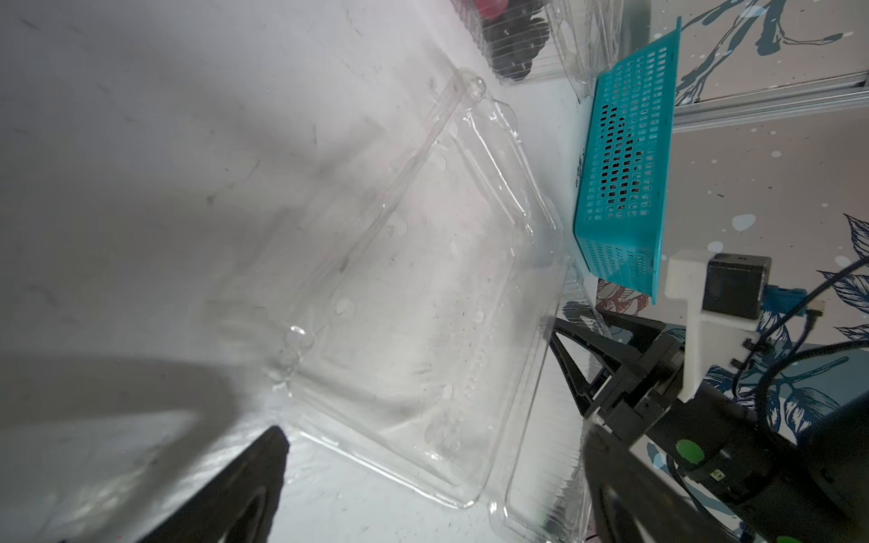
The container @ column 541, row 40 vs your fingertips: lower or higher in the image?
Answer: Higher
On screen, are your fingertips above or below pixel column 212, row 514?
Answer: Above
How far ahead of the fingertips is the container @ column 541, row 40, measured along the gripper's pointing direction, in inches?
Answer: 6.5 in
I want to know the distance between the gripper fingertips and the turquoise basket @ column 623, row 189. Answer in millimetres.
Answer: 431 mm
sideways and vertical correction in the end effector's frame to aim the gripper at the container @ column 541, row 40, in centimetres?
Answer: Right: 6.8 cm, up: 11.9 cm
